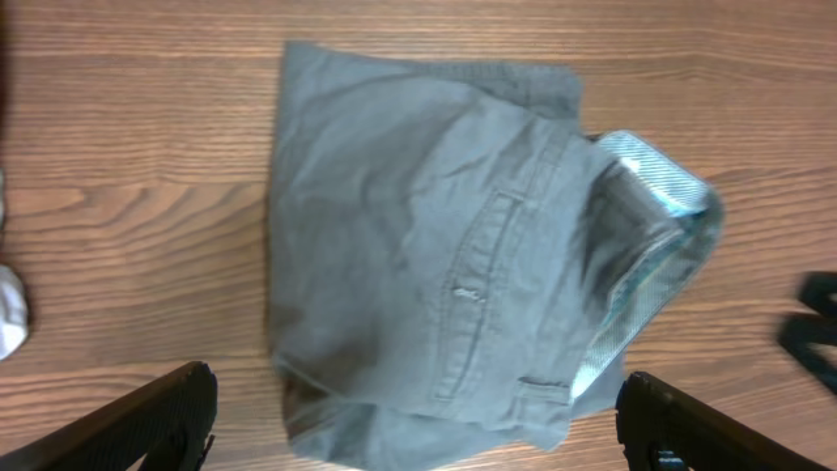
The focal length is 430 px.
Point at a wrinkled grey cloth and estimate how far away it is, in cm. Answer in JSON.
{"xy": [489, 241], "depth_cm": 25.3}
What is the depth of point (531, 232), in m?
0.259
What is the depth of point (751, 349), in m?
0.394
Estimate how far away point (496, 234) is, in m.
0.253
